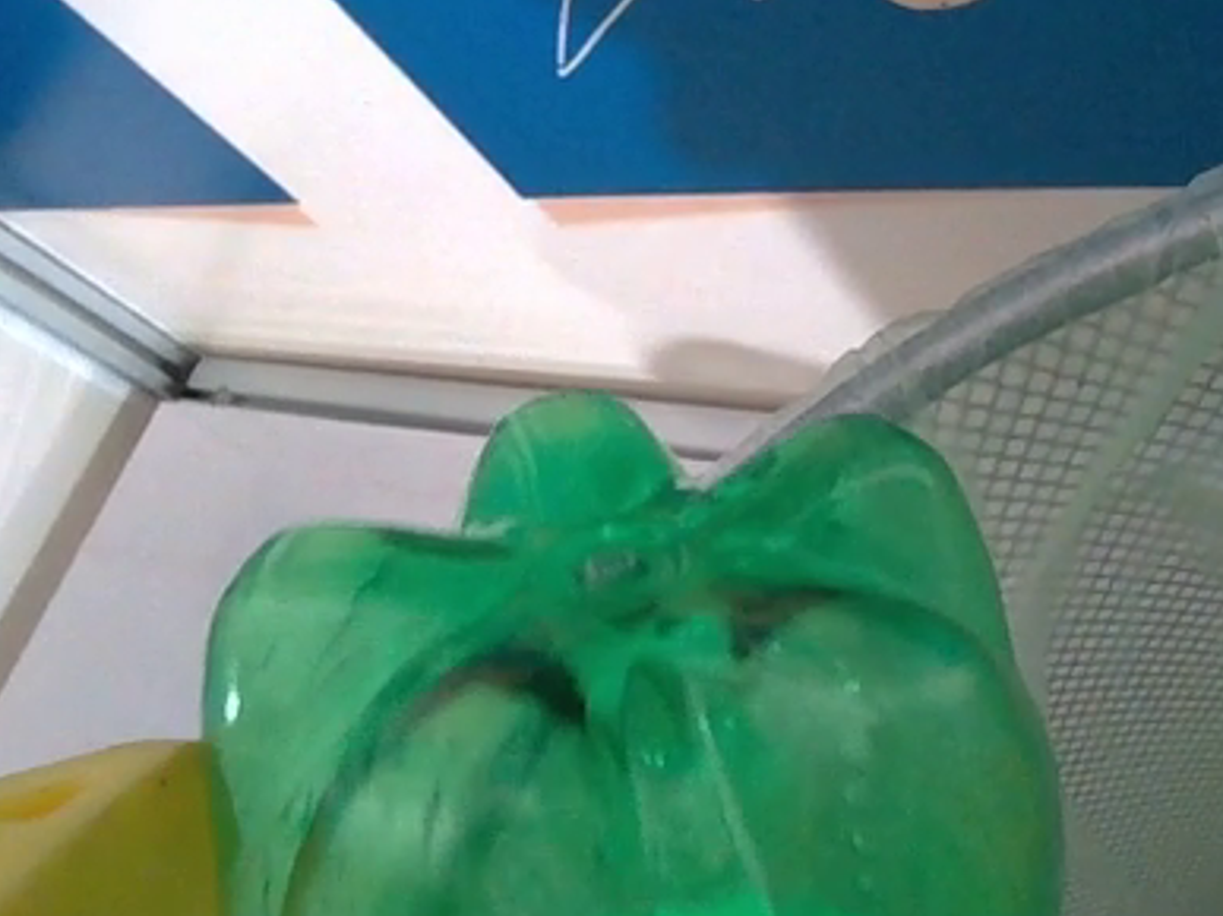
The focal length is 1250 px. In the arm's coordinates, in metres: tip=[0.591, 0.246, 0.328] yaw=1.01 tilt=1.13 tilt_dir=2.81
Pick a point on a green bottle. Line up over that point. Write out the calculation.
Green bottle: pixel (633, 819)
Spot straight below the gripper: (754, 807)
Offset right in the image ≈ 0.000 m
Offset up in the image ≈ -0.005 m
Image right, in the arm's axes = (cos(yaw), sin(yaw)) = (cos(1.01), sin(1.01)) = (0.532, 0.847)
Image up, in the arm's axes = (-sin(yaw), cos(yaw)) = (-0.847, 0.532)
Move = offset right × image right + offset up × image up = 0.000 × (0.532, 0.847) + (-0.005) × (-0.847, 0.532) = (0.004, -0.003) m
Goal = tip + move = (0.591, 0.246) + (0.004, -0.003) = (0.595, 0.243) m
Distance to move = √(0.004² + (-0.003)²) = 0.005 m
Already lined up (within 0.02 m)? 0.005 < 0.02, so yes
